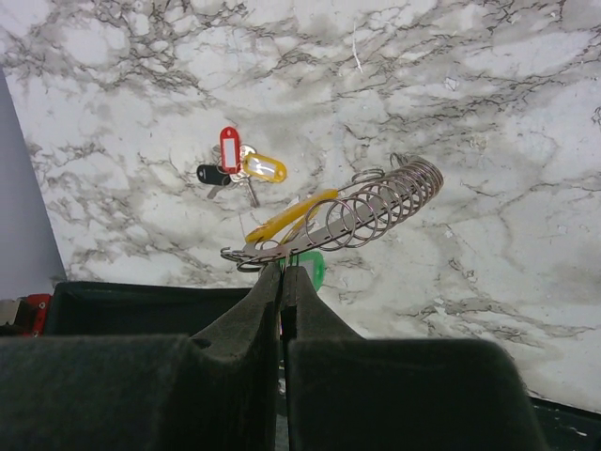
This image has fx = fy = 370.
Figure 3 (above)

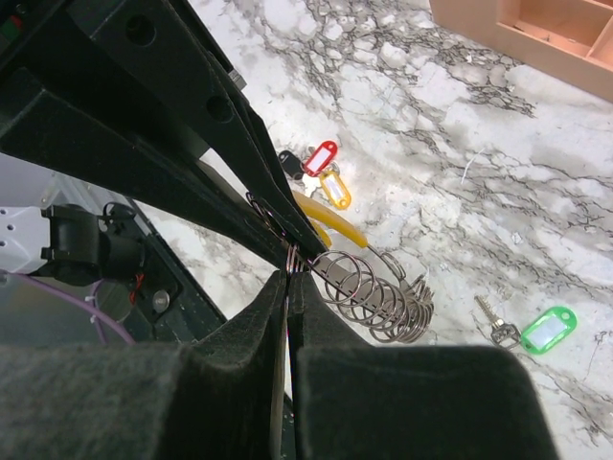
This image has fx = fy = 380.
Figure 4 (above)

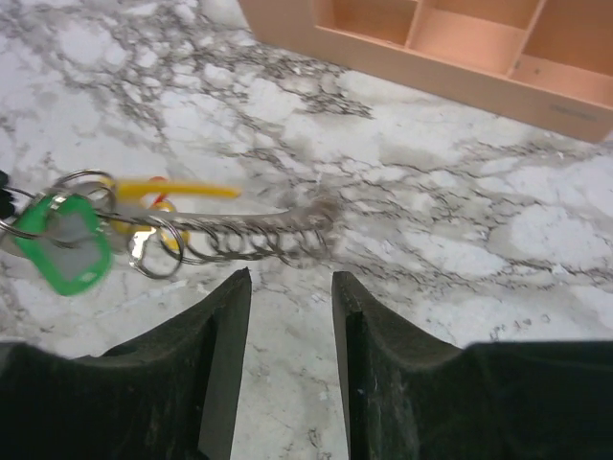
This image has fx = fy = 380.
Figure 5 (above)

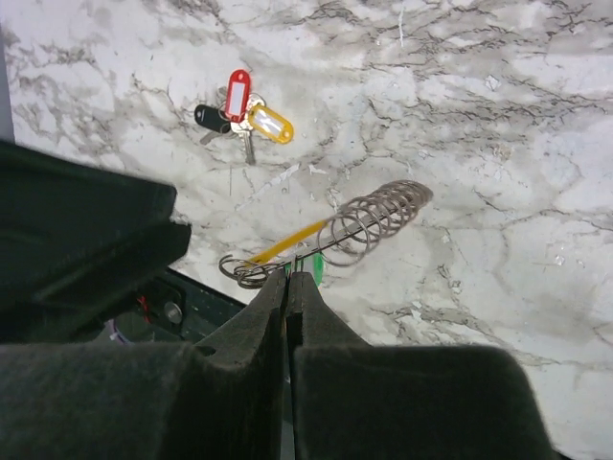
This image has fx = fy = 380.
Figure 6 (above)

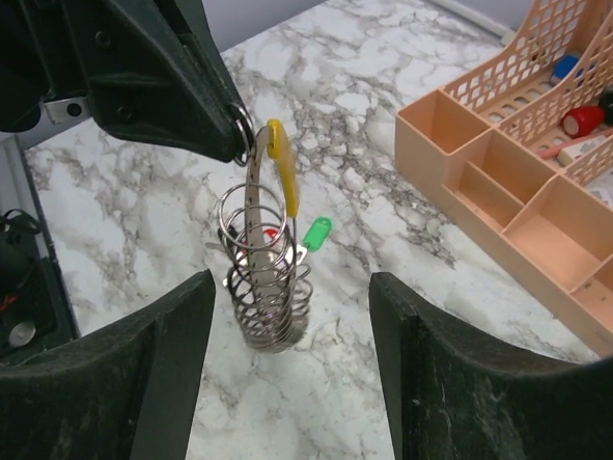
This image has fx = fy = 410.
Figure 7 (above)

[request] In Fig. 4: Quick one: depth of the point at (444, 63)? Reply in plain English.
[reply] Roughly 39.7 cm.
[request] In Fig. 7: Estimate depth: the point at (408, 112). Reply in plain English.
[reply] It's roughly 45.6 cm from the lens.
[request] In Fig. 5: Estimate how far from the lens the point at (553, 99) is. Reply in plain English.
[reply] About 26.8 cm from the camera.
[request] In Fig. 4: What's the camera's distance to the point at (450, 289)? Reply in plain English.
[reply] The point at (450, 289) sits about 35.6 cm away.
